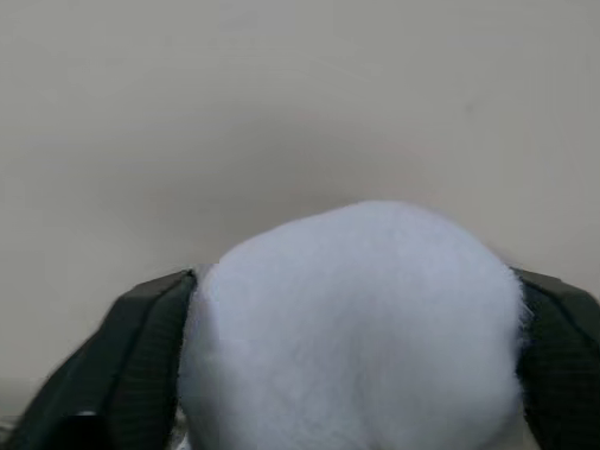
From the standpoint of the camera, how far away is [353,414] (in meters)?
0.08

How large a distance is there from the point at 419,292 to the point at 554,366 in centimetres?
2.4

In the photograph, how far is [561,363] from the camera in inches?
2.82

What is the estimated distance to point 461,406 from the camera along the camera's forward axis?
0.240 ft

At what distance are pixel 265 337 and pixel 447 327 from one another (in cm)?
3.0

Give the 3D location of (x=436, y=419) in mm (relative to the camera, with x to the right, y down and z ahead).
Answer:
(22, 31, 74)

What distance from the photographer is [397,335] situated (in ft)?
0.25

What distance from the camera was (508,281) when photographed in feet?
0.27

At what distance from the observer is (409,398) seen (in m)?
0.07

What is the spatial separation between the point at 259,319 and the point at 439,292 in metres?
0.03

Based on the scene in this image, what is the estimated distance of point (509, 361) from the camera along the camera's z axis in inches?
3.04

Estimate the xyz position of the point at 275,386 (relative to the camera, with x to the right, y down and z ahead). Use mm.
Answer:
(-4, 27, 77)

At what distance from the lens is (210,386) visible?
80 mm

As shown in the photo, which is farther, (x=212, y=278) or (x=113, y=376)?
(x=212, y=278)

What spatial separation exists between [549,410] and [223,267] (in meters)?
0.06

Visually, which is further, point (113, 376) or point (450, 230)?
point (450, 230)

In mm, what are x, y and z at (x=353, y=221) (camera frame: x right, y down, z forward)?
(10, -1, 87)

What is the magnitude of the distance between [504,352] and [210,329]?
1.98 inches

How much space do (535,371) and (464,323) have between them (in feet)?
0.06

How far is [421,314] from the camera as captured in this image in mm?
76
